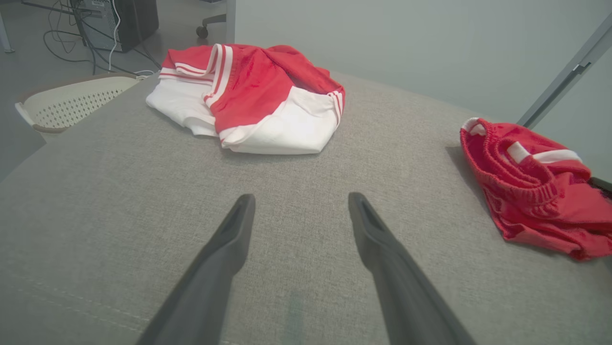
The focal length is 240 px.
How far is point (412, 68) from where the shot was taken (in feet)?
2.218

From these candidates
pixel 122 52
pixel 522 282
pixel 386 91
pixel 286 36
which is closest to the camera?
pixel 522 282

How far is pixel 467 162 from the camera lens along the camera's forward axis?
0.894ft

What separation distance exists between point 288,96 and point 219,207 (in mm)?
131

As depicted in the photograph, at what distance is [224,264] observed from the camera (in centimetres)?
7.3

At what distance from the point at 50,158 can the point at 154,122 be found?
0.090 m

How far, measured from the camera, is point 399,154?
262mm

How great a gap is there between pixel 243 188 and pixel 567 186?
11.74 inches

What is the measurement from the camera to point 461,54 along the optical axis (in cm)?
62.9

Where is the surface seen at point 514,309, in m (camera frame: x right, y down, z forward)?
(0.161, 0.110, 0.172)

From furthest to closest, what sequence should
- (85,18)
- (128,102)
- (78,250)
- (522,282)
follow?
(85,18)
(128,102)
(522,282)
(78,250)

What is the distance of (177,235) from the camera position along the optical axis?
0.166 meters

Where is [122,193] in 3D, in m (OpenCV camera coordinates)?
(-0.140, 0.021, 0.180)

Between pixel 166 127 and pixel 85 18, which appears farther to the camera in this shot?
pixel 85 18

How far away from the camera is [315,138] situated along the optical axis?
0.229 meters

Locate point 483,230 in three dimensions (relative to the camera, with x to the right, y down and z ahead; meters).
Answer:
(0.162, 0.058, 0.209)

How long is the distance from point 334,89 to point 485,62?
0.617m

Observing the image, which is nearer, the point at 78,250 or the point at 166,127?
the point at 78,250

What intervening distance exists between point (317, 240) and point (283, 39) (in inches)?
26.45

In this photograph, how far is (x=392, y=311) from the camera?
0.062m

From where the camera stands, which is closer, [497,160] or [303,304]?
[303,304]

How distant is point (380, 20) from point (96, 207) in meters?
0.702

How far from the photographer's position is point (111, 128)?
23.0 centimetres
